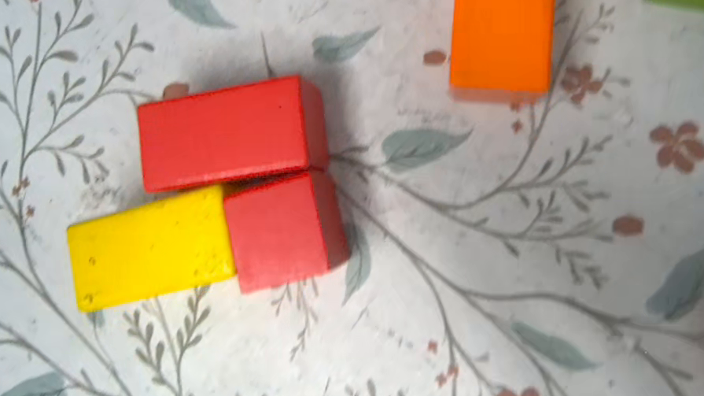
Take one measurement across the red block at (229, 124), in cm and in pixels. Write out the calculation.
True size ≈ 2.8 cm
Endpoints: (224, 89), (239, 180)
Size in pixels = sqrt((239 - 224)^2 + (180 - 89)^2) = 92 px
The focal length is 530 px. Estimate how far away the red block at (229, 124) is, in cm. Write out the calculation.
Distance = focal length * true size / size in pixels = 530 * 2.8 / 92 = 16.1 cm
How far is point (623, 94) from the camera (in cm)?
17.8
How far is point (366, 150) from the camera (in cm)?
19.1
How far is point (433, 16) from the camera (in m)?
0.19
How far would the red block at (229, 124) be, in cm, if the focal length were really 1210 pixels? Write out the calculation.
Distance = focal length * true size / size in pixels = 1210 * 2.8 / 92 = 36.8 cm
